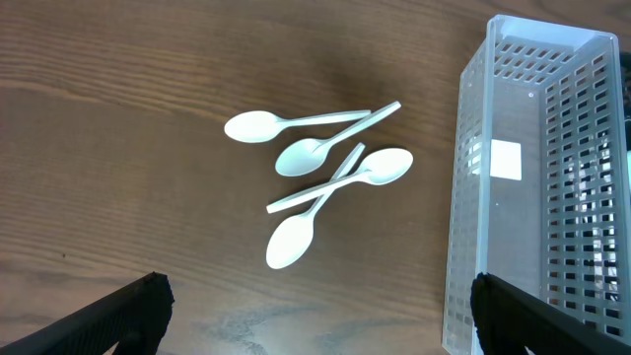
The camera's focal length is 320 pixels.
whats the distance gripper tips -> the spoon located at (303, 156)
A rough figure will do. 27 centimetres
